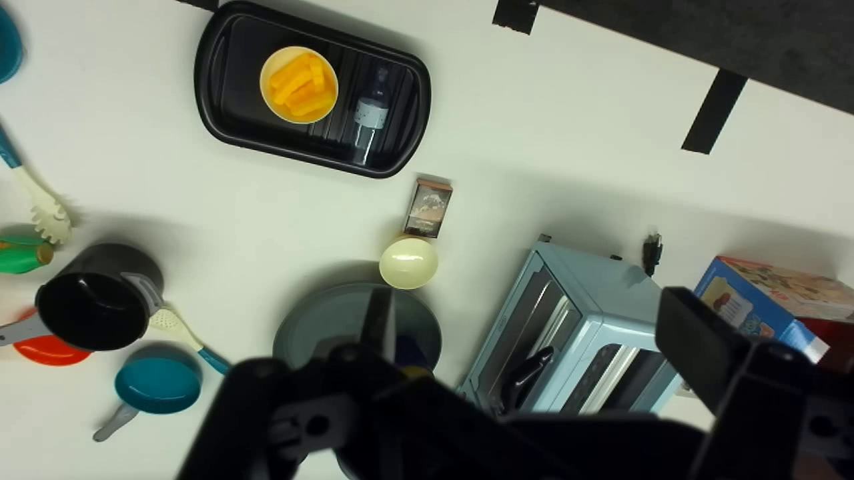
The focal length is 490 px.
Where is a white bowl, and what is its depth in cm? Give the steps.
Position in the image: (280, 59)
Opposite edges: (272, 111), (325, 58)
Apparent size = sqrt((325 - 272)^2 + (111 - 58)^2) = 75 px
Physical size ≈ 8.3 cm
Distance = focal length * physical size / apparent size = 490 * 8.3 / 75 = 54.2 cm
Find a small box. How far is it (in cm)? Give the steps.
Position in the image: (429, 209)
Opposite edges: (419, 237), (436, 177)
Apparent size = sqrt((436 - 419)^2 + (237 - 177)^2) = 62 px
Physical size ≈ 8.7 cm
Distance = focal length * physical size / apparent size = 490 * 8.7 / 62 = 68.8 cm
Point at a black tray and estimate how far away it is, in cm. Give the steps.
Position in the image: (229, 81)
Opposite edges: (195, 59), (425, 127)
Apparent size = sqrt((425 - 195)^2 + (127 - 59)^2) = 240 px
Physical size ≈ 25.7 cm
Distance = focal length * physical size / apparent size = 490 * 25.7 / 240 = 52.5 cm
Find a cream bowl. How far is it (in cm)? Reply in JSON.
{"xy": [408, 263], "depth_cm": 68.3}
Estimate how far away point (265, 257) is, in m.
0.667
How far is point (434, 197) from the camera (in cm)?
65.1
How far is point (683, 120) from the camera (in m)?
0.672
